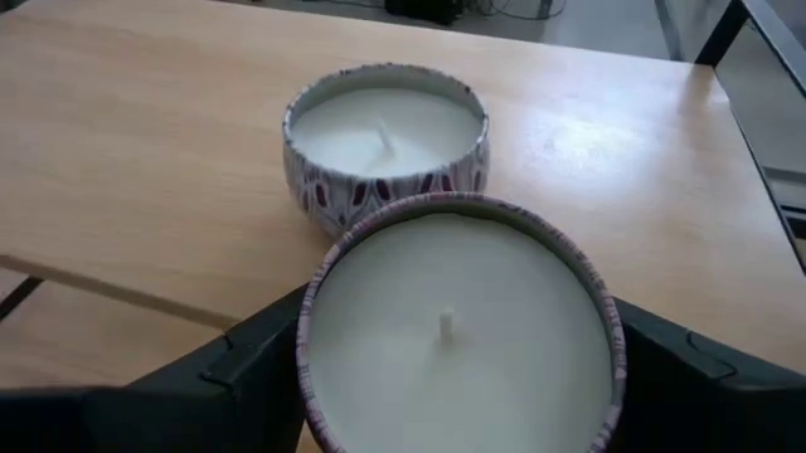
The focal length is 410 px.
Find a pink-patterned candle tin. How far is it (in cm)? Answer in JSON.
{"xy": [387, 121], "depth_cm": 13.1}
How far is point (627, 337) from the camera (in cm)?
7.6
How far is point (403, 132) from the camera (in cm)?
12.8
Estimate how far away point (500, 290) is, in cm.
8.2
